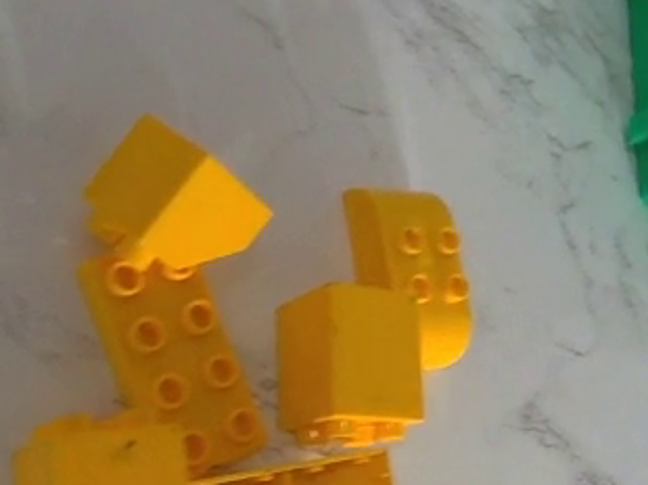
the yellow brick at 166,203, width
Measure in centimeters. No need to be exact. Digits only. 4
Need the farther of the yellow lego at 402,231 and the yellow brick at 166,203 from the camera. yellow lego
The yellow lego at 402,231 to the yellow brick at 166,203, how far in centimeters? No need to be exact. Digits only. 9
